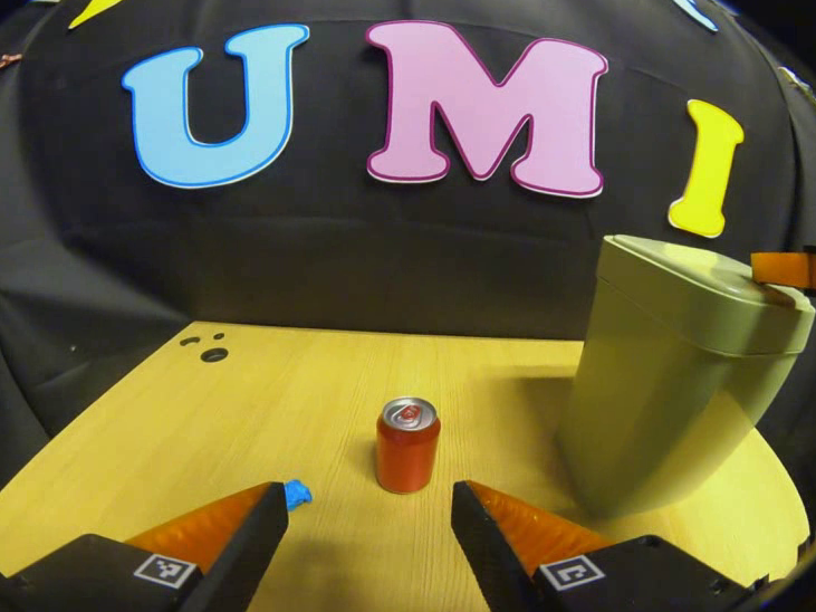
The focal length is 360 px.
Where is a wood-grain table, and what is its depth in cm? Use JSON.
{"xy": [277, 411], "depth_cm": 48.5}
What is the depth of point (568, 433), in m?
0.376
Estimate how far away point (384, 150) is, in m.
0.449
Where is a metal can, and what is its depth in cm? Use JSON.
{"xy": [408, 446], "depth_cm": 31.7}
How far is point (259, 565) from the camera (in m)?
0.104
